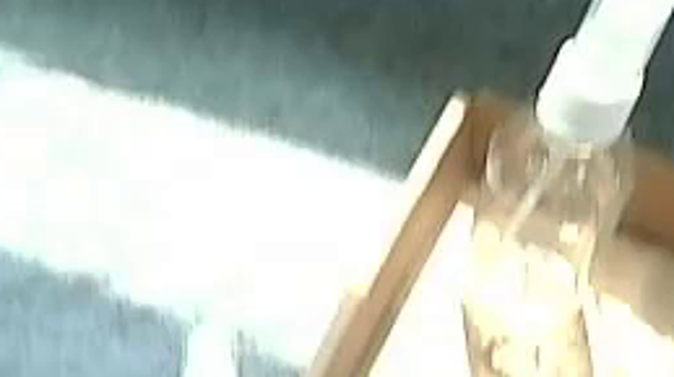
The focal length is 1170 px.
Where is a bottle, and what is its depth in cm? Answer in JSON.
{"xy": [555, 167], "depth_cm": 31.5}
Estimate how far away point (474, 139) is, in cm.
39.7
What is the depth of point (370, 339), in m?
0.37
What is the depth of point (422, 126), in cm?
42.8
